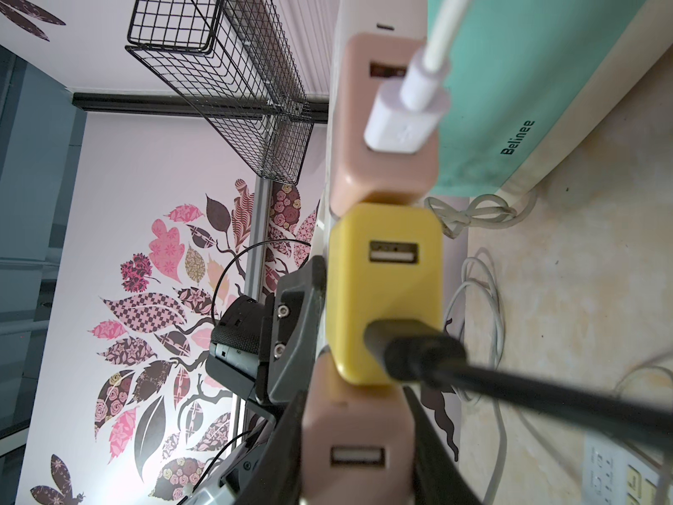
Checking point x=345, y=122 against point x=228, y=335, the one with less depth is point x=345, y=122.
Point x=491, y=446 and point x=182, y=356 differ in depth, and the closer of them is point x=491, y=446.
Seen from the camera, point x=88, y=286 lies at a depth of 0.688 m.
